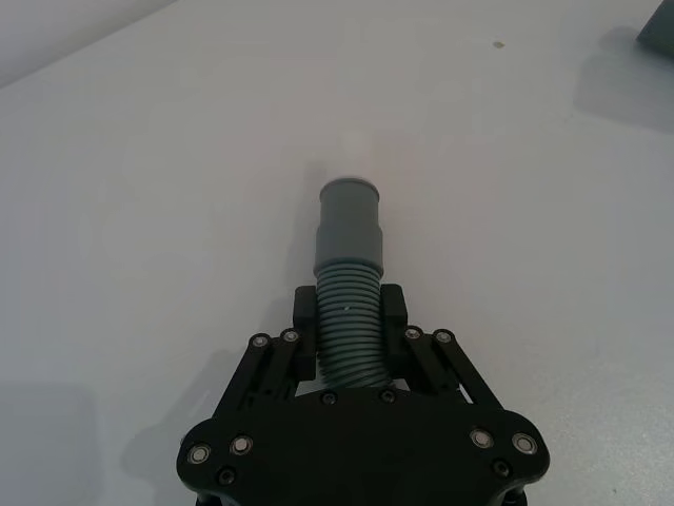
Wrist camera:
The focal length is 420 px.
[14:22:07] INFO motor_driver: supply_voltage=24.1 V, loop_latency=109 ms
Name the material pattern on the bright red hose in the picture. The hose isn't bright red; it is grey-green, with a ribbed section and a smooth end.
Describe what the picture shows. A black two-jawed gripper holds a grey-green ribbed hose with a smooth end above a pale surface, with part of a dark object at the upper right edge.
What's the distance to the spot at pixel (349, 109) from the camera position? about 9.1 inches
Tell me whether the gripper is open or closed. The gripper is partly open, with its jaws closed around an object.
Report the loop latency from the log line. 109 ms
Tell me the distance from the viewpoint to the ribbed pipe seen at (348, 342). about 6.0 inches
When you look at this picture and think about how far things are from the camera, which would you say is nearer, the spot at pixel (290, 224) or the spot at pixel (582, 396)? the spot at pixel (582, 396)
